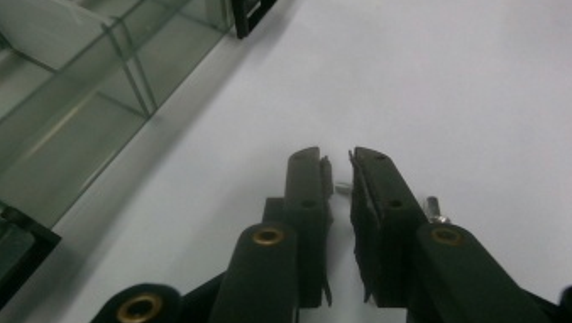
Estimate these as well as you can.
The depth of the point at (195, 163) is 12.1 cm.
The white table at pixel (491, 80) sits 14.7 cm from the camera.
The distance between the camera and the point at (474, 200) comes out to 12.0 cm.
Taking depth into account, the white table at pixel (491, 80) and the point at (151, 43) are 13.0 cm apart.
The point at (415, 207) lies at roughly 7.5 cm from the camera.
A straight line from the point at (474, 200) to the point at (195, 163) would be 9.4 cm long.
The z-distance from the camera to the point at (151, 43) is 10.5 cm.
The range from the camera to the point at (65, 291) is 10.1 cm.
